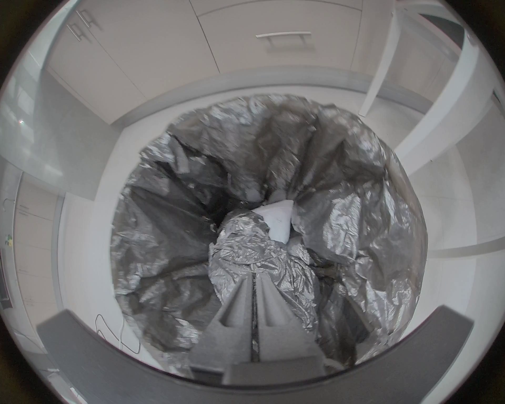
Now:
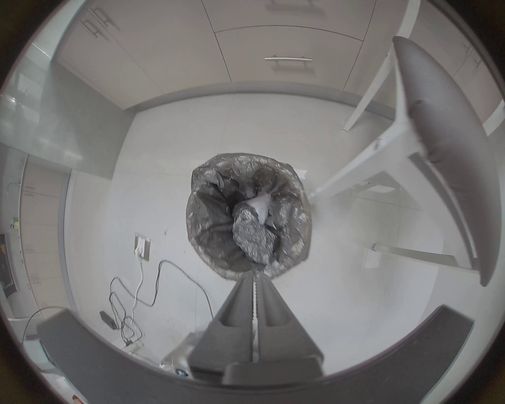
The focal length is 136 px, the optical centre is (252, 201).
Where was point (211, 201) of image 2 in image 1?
[170, 211]
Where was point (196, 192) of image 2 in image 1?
[129, 188]
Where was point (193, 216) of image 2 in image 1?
[121, 245]
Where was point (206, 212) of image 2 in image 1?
[153, 237]
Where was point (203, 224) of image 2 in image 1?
[146, 263]
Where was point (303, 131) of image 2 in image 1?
hidden
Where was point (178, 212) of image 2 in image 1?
hidden
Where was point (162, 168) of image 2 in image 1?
hidden
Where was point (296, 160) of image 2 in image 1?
hidden
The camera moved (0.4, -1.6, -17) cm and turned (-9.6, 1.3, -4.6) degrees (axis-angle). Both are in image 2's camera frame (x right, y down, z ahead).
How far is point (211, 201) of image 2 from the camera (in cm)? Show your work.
In image 1: (170, 211)
Lens distortion: too large to triangulate
Depth ≈ 28.3 cm
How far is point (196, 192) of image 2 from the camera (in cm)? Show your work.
In image 1: (129, 188)
Lens distortion: too large to triangulate
Depth ≈ 25.5 cm
